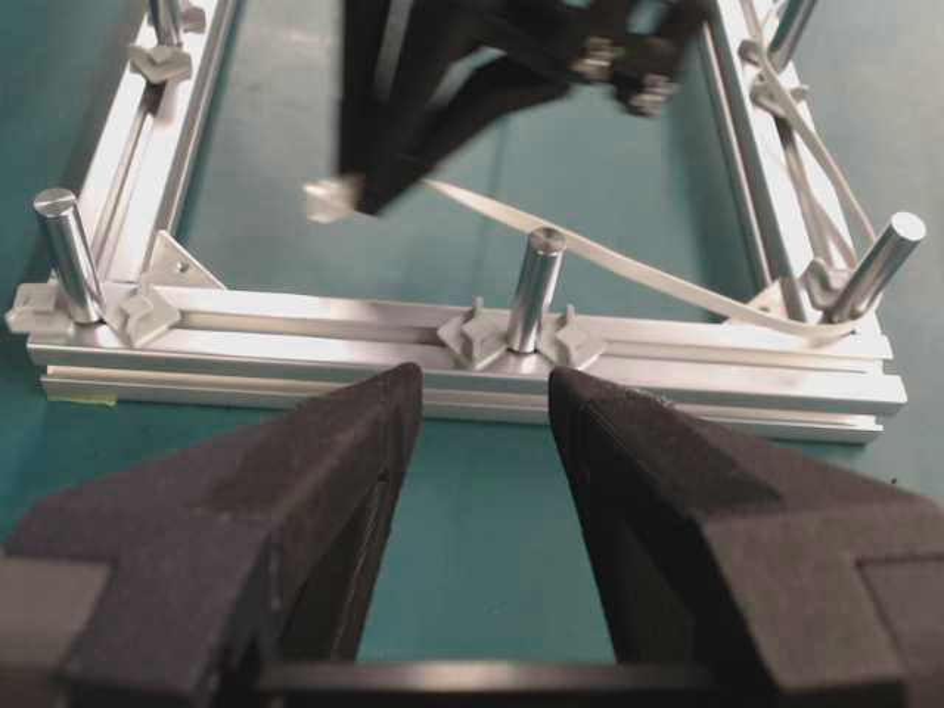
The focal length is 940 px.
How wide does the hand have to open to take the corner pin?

Roughly 1.2 cm.

